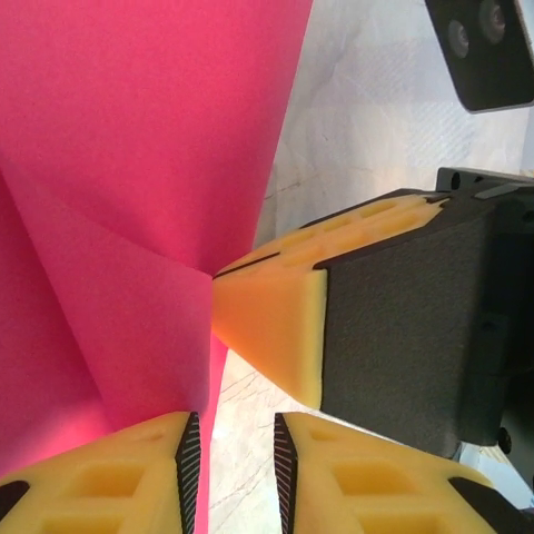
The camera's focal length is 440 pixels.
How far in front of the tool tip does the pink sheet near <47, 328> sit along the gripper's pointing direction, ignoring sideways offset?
0.008 metres
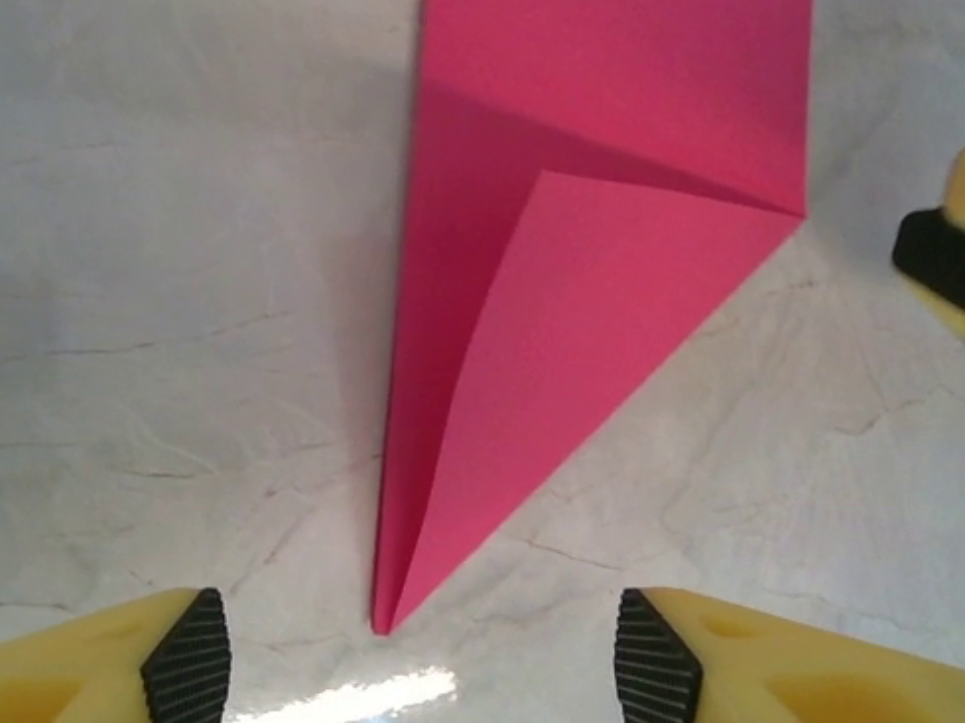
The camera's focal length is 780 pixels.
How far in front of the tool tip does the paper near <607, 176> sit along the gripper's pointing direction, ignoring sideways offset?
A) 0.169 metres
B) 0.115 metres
B) 0.115 metres
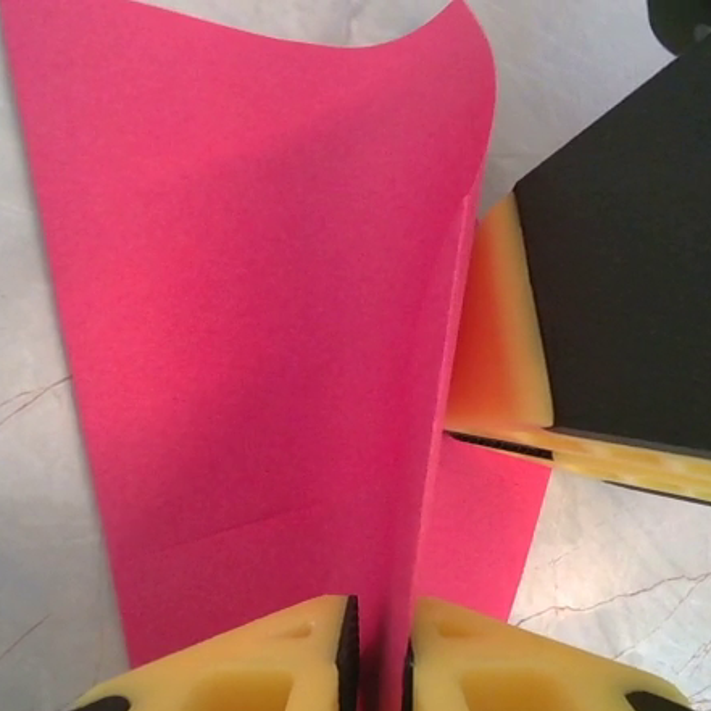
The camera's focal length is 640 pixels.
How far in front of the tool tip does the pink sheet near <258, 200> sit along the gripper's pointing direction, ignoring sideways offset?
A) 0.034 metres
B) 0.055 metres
B) 0.055 metres
